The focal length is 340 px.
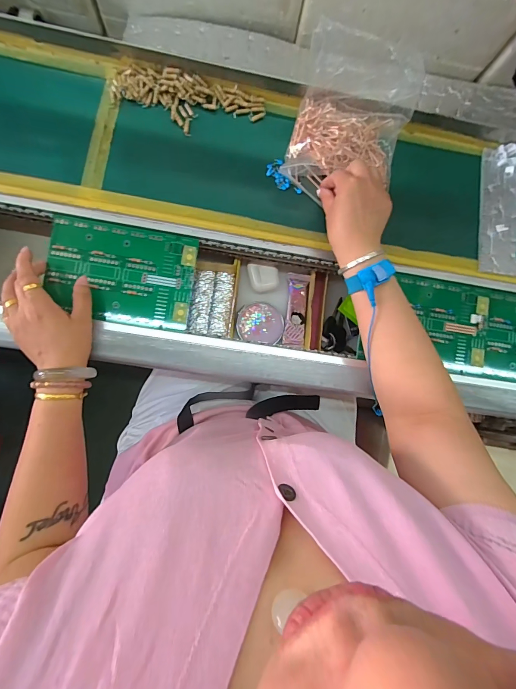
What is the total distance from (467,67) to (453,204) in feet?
0.749

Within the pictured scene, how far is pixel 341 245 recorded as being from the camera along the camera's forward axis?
39.0 cm

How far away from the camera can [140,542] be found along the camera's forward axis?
0.219 m

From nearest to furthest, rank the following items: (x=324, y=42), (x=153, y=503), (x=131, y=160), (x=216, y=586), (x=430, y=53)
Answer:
(x=216, y=586) < (x=153, y=503) < (x=324, y=42) < (x=131, y=160) < (x=430, y=53)

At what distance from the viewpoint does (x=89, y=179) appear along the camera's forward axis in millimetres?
413

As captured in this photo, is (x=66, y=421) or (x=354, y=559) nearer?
(x=354, y=559)

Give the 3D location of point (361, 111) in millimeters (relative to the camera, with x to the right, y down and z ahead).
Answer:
(131, -294, 425)

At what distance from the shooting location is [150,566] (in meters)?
0.207

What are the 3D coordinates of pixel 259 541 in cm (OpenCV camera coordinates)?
(0.1, 13.2, 22.6)

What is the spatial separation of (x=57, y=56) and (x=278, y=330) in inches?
17.53

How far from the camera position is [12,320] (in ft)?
1.229

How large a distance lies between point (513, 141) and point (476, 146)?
0.153 feet

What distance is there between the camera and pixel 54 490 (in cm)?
35.5

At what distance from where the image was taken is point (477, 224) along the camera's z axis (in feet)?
1.523

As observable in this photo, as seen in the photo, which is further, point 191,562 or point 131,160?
point 131,160

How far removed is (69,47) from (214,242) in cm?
29.4

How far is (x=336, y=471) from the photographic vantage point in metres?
0.266

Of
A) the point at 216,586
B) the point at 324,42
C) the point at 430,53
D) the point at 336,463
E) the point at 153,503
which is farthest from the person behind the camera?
the point at 430,53

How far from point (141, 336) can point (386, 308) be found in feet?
0.949

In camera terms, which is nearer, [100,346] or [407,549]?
[407,549]

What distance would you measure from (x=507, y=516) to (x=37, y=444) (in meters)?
0.434

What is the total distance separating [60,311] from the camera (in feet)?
1.215

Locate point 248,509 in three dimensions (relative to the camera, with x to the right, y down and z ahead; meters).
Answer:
(-0.007, 0.120, 0.245)
